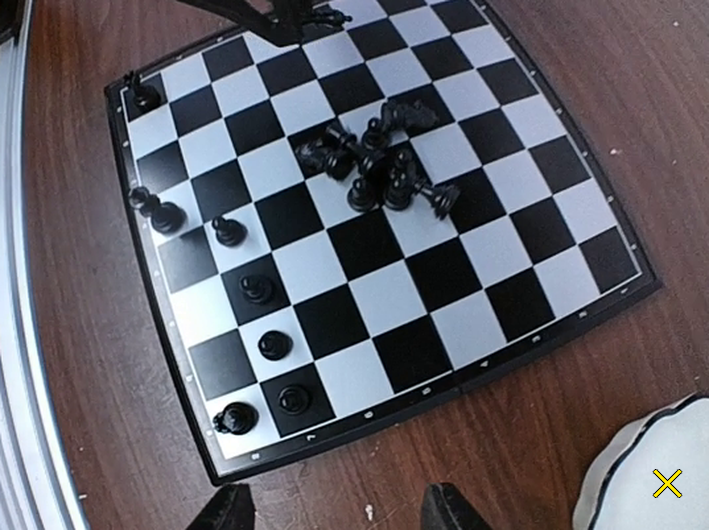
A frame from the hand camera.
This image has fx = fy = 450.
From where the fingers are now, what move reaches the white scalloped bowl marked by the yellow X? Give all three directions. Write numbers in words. right by nineteen centimetres, down by ten centimetres, forward by six centimetres
